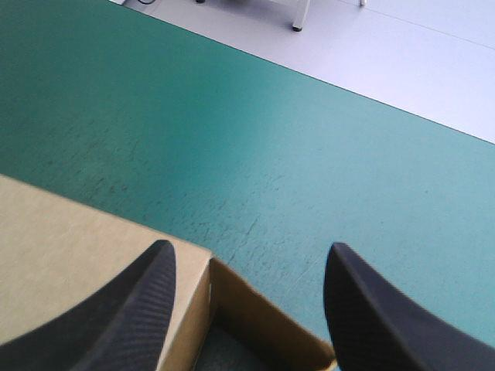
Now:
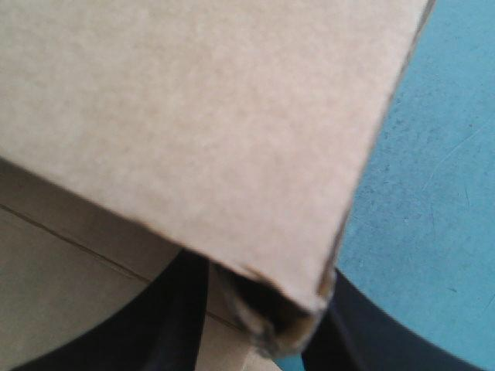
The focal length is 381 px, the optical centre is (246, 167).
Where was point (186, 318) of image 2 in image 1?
on the gripper
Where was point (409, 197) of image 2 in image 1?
hidden
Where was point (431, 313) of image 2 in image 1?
out of view
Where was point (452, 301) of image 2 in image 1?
out of view
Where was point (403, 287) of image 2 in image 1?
out of view
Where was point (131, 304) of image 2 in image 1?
on the gripper
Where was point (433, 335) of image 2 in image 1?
out of view
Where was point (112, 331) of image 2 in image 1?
on the gripper
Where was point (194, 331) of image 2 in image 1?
on the gripper
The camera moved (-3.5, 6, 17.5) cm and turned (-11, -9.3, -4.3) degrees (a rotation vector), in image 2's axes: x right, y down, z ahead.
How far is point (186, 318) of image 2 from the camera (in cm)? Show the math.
Same point in image 1: it moves with the camera, so can't triangulate
Depth by eye ≈ 8.8 cm
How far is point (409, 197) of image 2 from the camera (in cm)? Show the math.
Same point in image 1: hidden, so can't triangulate
Depth by eye ≈ 25.7 cm
